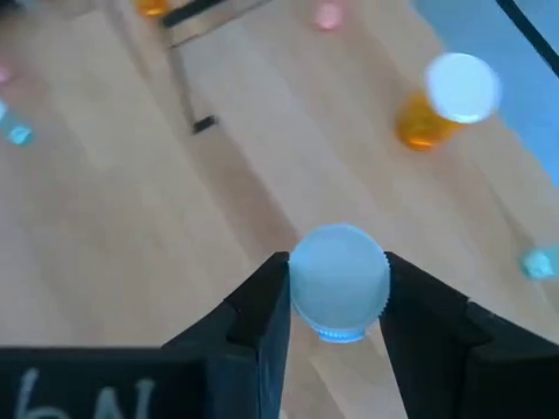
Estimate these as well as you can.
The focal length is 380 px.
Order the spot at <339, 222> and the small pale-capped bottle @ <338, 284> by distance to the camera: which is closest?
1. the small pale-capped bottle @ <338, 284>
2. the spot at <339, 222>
1.
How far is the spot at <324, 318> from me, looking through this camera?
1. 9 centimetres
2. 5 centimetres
1.
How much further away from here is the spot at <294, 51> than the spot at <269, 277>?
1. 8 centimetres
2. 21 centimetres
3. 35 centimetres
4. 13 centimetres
2.
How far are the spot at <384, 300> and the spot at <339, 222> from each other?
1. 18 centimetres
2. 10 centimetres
1.
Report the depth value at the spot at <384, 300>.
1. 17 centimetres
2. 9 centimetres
2.
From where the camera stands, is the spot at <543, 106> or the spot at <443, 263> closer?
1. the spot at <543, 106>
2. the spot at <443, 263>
2.
